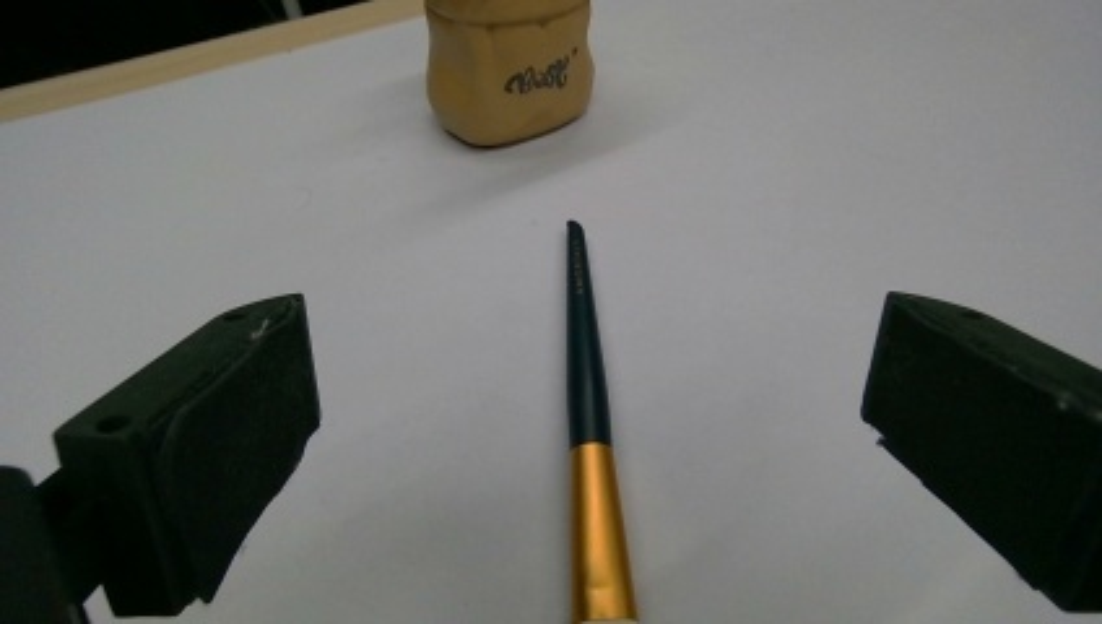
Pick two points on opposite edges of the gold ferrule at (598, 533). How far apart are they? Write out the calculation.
True size ≈ 1.3 cm
Opposite edges: (573, 533), (622, 533)
Size in pixels = 622 − 573 = 49 px
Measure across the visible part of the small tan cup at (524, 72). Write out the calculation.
True size ≈ 7.9 cm
Opposite edges: (427, 72), (591, 72)
Size in pixels = 591 − 427 = 164 px
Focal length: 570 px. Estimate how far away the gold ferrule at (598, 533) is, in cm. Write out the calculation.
Distance from the camera = focal length × true size / size in pixels = 570 × 1.3 / 49 = 15.1 cm
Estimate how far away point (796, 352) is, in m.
0.195
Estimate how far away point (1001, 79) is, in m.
0.311
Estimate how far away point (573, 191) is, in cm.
25.6
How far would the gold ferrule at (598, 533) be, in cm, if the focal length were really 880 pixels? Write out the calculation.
Distance from the camera = focal length × true size / size in pixels = 880 × 1.3 / 49 = 23.3 cm
